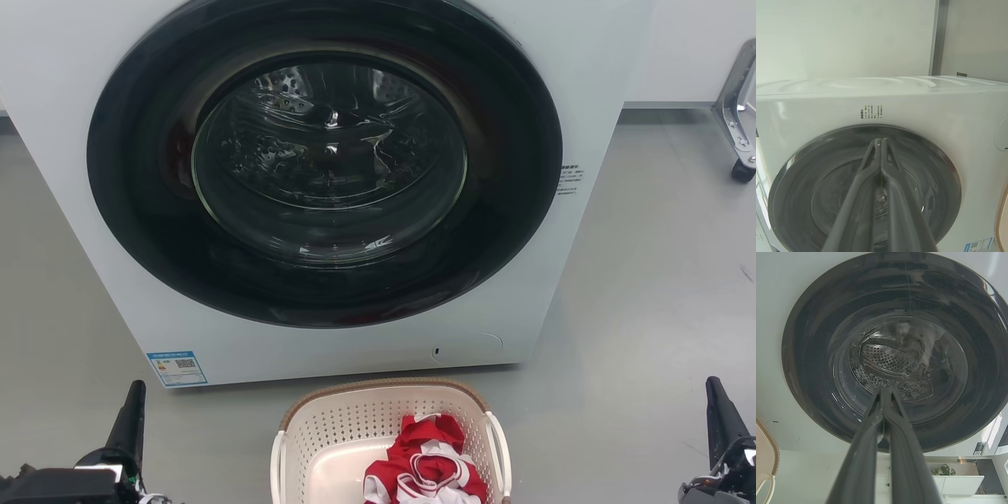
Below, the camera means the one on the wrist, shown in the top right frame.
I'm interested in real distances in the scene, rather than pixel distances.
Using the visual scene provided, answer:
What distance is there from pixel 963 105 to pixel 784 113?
0.400 m

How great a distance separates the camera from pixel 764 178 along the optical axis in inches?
16.39

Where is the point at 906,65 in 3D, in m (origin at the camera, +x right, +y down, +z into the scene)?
(0.143, -0.352, 1.025)

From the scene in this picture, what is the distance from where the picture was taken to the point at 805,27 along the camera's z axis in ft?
2.922

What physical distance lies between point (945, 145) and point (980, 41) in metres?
0.539

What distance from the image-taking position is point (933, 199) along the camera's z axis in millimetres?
463

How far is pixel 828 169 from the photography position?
1.368 feet

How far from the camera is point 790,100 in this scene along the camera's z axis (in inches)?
14.46

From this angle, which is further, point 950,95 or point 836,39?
point 836,39

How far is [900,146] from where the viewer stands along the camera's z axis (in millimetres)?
395

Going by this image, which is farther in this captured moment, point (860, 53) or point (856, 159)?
point (860, 53)

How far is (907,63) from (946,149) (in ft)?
2.376

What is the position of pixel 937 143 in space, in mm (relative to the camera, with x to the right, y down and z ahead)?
(138, 45, 423)

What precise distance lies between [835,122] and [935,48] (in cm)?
87.3

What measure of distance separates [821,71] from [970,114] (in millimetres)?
827

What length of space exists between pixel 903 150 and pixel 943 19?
0.932 m

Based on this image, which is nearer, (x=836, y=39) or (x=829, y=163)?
(x=829, y=163)

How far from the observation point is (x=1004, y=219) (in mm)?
420

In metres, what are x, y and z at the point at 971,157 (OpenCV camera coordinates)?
(0.239, 0.084, 0.448)

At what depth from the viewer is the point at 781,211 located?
41.4 cm

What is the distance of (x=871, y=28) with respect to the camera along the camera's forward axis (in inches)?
36.62
